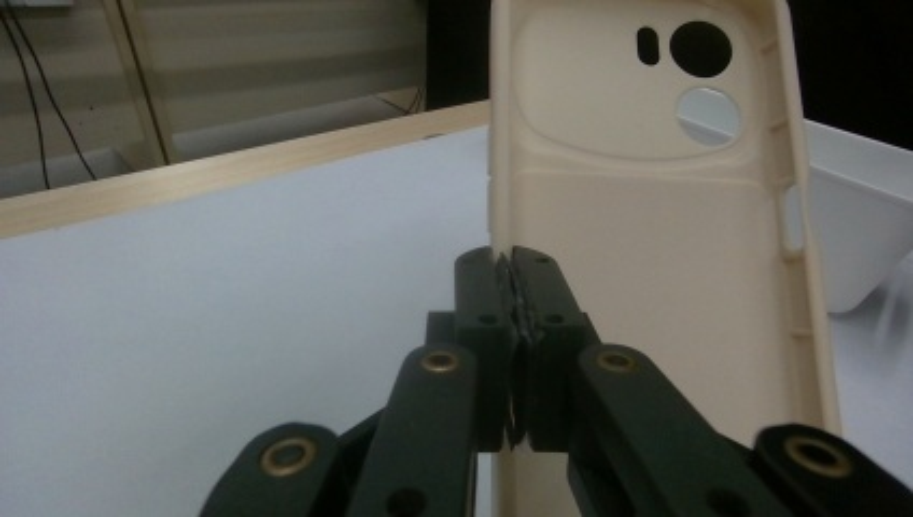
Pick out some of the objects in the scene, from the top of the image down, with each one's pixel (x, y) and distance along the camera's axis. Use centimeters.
1. white plastic container: [862, 188], 27.2 cm
2. white plastic container: [677, 248], 12.0 cm

